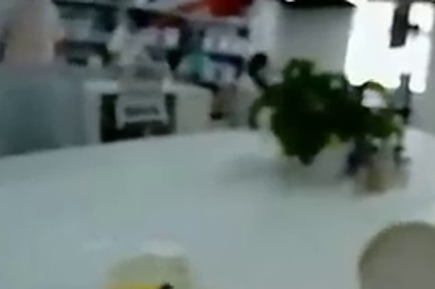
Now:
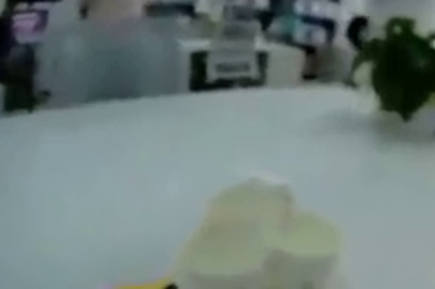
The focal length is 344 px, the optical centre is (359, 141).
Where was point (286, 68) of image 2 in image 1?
[195, 107]
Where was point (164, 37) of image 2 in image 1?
[74, 83]
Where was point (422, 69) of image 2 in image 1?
[321, 113]
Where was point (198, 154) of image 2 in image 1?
[101, 216]
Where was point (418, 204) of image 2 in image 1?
[322, 257]
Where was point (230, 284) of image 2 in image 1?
out of view
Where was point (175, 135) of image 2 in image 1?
[79, 194]
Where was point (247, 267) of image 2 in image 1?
out of view
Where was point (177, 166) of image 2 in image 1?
[81, 230]
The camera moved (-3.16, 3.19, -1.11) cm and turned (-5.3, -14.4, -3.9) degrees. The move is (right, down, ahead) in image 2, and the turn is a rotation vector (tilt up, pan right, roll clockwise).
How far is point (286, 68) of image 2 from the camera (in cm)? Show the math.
Match in image 1: (195, 107)
Lens distortion: too large to triangulate
Depth by eye ~ 319.7 cm
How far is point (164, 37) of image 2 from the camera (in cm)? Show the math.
Match in image 1: (74, 83)
Lens distortion: too large to triangulate
Depth by eye ~ 94.2 cm
